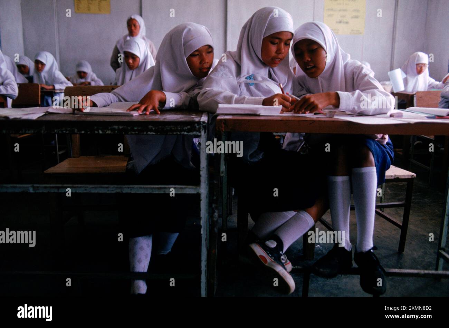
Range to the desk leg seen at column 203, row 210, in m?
1.718

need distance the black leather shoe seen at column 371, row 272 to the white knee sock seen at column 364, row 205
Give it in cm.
25.1

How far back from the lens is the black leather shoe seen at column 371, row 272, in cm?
179.9

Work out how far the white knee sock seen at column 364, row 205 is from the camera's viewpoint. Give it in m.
1.856

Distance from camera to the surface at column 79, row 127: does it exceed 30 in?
yes

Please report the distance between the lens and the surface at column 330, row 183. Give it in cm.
191.4

